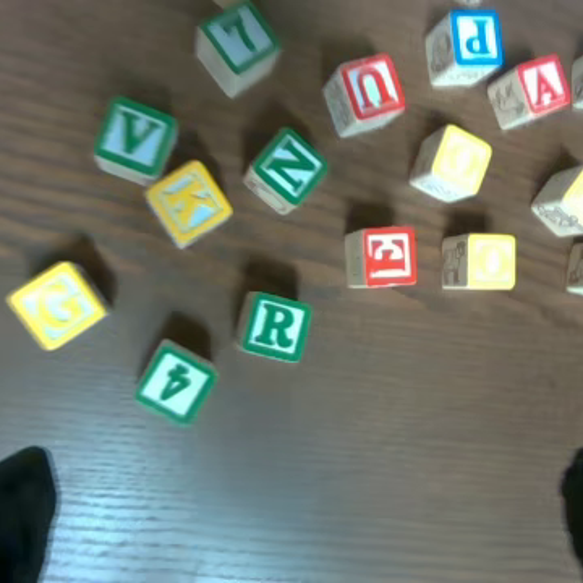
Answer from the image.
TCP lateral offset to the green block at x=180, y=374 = Left: 6 centimeters.
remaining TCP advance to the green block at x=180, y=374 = 13 centimeters.
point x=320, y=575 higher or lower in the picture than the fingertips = Lower.
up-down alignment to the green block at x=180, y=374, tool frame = Down: 7 centimeters.
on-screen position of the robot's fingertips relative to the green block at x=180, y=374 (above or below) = Below.
